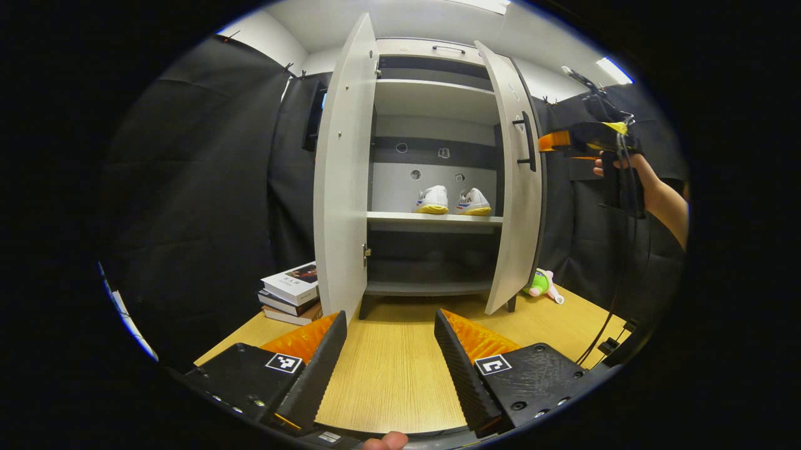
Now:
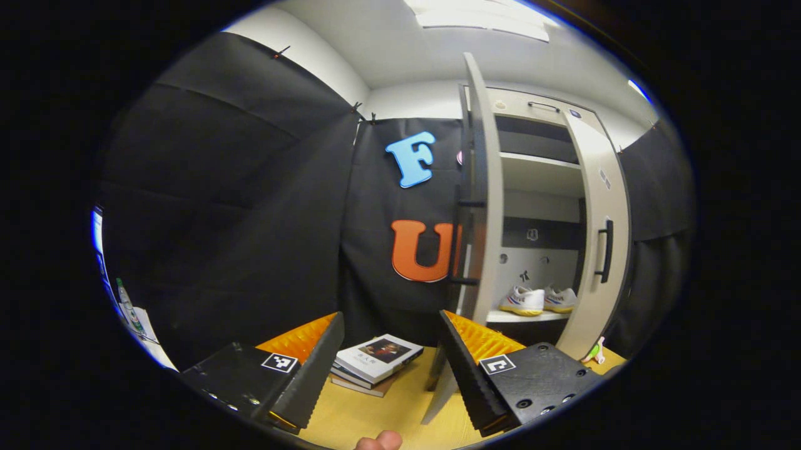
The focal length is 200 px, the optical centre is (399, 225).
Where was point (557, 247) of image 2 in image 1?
[472, 166]
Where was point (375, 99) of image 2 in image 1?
[312, 60]
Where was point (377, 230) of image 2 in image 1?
[302, 166]
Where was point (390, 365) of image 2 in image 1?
[313, 284]
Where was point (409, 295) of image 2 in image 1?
hidden
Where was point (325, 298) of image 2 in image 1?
[259, 240]
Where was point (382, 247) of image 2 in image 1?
[307, 180]
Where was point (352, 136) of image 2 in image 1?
[281, 91]
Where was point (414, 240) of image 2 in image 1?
hidden
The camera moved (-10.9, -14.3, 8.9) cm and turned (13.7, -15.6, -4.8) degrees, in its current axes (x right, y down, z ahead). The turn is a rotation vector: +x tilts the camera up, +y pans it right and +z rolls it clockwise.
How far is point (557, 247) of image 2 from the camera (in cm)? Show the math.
Same point in image 1: (472, 166)
Lens distortion: too large to triangulate
Depth by eye ≈ 53.8 cm
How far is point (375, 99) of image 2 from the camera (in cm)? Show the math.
Same point in image 1: (312, 60)
Lens distortion: too large to triangulate
Depth by eye ≈ 156.1 cm
